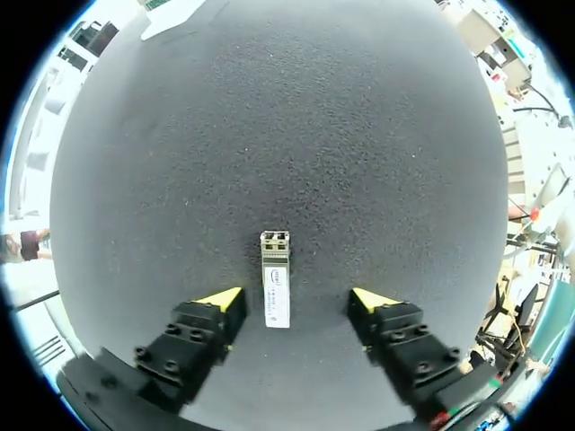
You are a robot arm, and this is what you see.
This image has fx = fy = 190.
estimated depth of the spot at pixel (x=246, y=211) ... 9.8 centimetres
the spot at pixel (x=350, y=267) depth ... 9.9 centimetres
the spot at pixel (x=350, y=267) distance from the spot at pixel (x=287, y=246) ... 3.8 centimetres
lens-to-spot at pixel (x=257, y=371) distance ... 10.0 centimetres
